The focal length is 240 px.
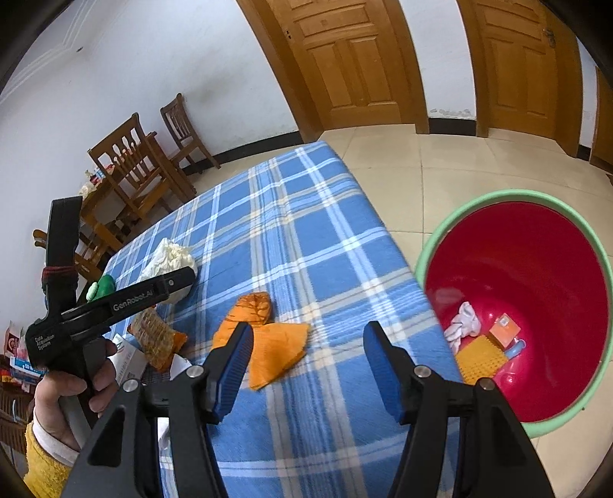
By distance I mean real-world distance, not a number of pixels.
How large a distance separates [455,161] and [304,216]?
1283mm

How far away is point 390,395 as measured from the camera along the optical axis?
0.244 feet

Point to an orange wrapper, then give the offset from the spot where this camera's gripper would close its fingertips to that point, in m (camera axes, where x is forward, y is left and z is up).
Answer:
(268, 337), offset (0.017, 0.026, -0.010)

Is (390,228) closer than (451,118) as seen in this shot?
Yes

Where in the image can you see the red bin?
(529, 307)

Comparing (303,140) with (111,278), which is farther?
(303,140)

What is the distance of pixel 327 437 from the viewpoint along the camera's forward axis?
11.0cm

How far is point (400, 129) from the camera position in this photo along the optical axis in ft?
4.69

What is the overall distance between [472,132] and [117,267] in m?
1.93

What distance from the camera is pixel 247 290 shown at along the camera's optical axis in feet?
0.67

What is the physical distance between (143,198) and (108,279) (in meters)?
1.25

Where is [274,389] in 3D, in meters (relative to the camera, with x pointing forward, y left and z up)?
(0.141, 0.022, -0.082)

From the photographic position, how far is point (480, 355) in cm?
28.2

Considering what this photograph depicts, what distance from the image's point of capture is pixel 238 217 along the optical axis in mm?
286

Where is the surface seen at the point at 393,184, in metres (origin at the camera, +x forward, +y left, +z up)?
(1.085, -0.435, 0.414)

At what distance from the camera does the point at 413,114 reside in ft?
4.50

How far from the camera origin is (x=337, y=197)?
0.24 m

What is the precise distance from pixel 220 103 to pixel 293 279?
2118 millimetres

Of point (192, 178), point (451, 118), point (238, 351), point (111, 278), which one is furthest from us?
point (192, 178)
